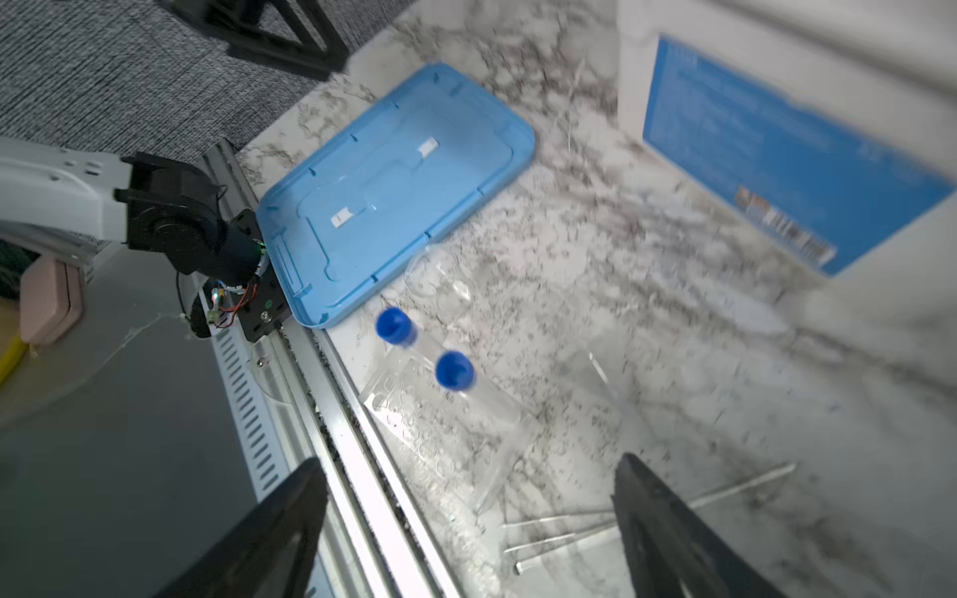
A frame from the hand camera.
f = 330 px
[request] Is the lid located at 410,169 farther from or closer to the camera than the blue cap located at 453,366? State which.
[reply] Farther
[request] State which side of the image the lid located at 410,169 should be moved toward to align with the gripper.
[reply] Right
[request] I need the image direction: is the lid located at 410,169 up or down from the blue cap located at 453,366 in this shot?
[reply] Up
